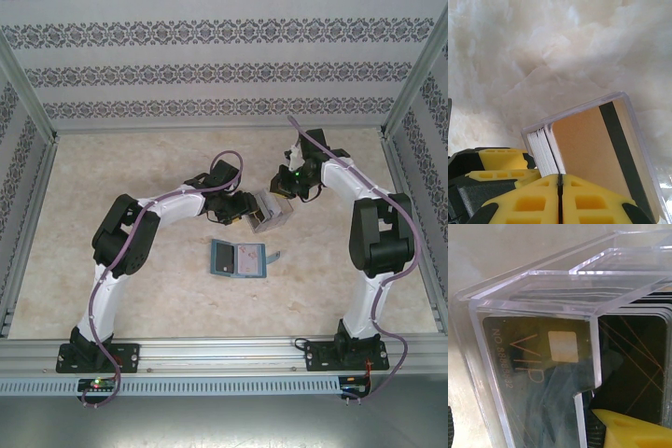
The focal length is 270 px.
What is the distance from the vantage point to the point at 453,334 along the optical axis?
0.291 feet

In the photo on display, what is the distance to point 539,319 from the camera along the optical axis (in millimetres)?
74

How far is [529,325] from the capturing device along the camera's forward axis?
0.077 meters

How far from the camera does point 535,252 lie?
0.105 metres

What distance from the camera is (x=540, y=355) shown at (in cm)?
8.0

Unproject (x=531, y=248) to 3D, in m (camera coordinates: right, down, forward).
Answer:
(-0.011, -0.034, 0.103)

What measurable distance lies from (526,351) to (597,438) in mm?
35

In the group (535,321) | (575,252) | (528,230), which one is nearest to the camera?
(535,321)

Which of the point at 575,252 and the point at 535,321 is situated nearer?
the point at 535,321

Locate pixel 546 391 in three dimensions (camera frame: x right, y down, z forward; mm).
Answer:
(-4, 18, 86)

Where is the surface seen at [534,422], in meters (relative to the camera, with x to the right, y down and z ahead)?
(-0.009, 0.031, 0.097)

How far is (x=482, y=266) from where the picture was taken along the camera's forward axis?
0.090 metres

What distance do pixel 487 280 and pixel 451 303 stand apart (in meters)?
0.016

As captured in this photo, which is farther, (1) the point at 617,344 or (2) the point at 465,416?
(2) the point at 465,416

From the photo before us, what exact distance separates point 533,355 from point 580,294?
23 millimetres

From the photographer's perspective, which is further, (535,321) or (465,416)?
(465,416)

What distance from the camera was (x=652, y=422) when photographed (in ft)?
0.284

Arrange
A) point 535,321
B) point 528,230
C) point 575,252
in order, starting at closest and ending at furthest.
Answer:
point 535,321
point 528,230
point 575,252

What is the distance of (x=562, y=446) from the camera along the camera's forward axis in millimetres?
96

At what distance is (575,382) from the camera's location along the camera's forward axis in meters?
0.080

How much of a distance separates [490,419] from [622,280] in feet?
0.252

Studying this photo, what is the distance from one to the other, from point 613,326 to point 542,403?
1.40 inches
